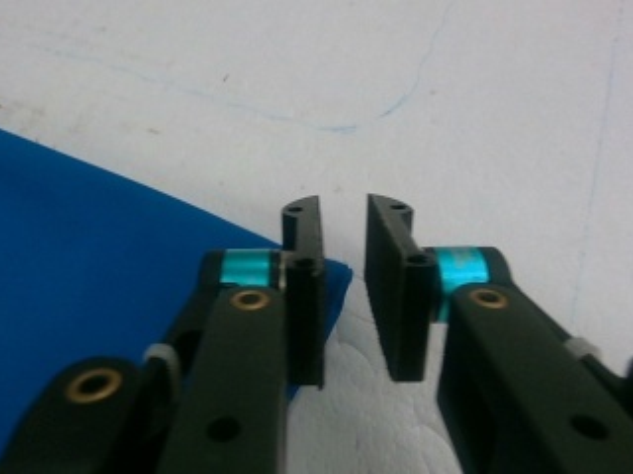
Assess if the spot at <315, 261> is at a larger distance from the camera than the cloth near <30, 275>.
=> No
How far does the spot at <400, 64> lie from the point of view of this shot? Answer in a sentence.
=> Seen from the camera, the spot at <400, 64> lies at a depth of 0.184 m.
If I'm looking through this camera, how far away is the spot at <450, 196>? Answer in a sentence.
=> From where the picture was taken, the spot at <450, 196> is about 0.149 m away.
Nearer to camera: the spot at <131, 245>, or the spot at <291, 97>? Answer in a sentence.
=> Measured from the camera, the closer of the spot at <131, 245> and the spot at <291, 97> is the spot at <131, 245>.
Which is closer to the camera if you compare the spot at <467, 269> and the spot at <606, 186>? Answer in a sentence.
=> Looking at the spot at <467, 269> and the spot at <606, 186>, the camera sits closer to the spot at <467, 269>.
